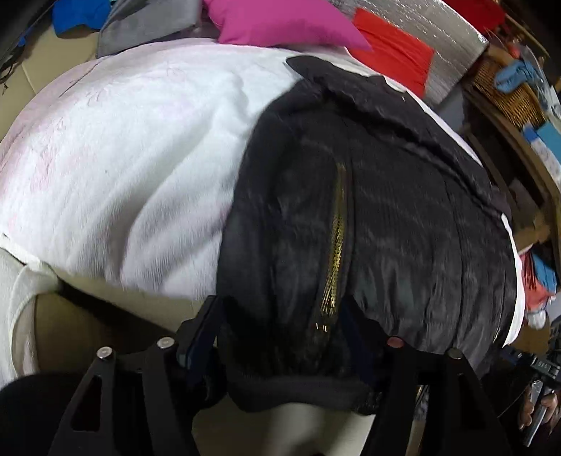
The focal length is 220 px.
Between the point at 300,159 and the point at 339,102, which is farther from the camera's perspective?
the point at 339,102

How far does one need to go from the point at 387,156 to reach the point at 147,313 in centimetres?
26.9

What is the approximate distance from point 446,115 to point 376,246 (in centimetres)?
130.5

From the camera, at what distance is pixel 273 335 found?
0.127m

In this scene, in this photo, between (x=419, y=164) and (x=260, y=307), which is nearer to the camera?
(x=260, y=307)

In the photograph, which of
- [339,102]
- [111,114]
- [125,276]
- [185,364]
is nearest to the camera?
[185,364]

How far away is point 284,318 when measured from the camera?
0.130m

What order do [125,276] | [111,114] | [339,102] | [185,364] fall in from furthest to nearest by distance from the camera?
[339,102]
[111,114]
[125,276]
[185,364]

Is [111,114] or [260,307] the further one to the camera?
[111,114]

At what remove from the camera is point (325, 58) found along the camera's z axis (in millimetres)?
453

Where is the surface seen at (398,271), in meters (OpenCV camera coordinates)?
(0.092, 0.033, 0.151)

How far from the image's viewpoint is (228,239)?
130mm

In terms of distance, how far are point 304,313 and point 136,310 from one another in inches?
4.94

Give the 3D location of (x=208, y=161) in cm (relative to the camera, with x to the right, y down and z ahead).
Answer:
(-5.5, -5.2, 15.8)

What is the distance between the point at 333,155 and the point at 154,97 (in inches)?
7.95

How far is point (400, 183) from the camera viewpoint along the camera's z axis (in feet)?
0.634

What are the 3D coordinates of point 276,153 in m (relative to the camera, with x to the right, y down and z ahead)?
(-0.003, -0.053, 0.151)

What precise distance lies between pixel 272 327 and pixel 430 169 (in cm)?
27.2

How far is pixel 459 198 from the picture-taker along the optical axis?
229 millimetres

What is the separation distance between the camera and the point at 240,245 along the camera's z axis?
0.127m

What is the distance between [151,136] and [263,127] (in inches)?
3.83

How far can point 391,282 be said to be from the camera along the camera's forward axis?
0.148 meters

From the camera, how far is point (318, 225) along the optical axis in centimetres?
14.8
